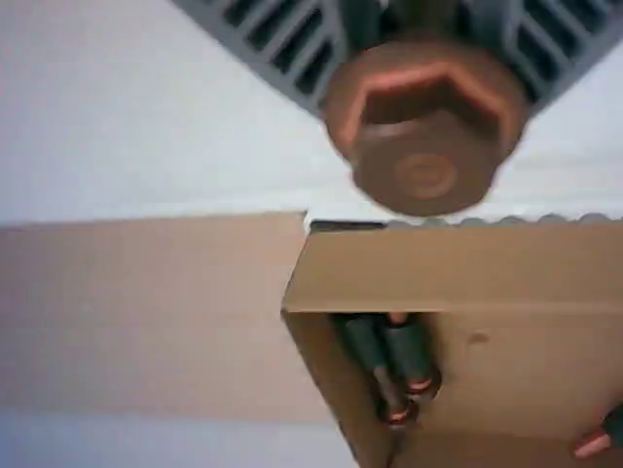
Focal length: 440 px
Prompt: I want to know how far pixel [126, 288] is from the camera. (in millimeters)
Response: 261 millimeters

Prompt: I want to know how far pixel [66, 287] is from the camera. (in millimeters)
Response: 261 millimeters

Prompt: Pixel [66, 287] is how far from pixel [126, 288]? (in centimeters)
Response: 3.5 centimeters

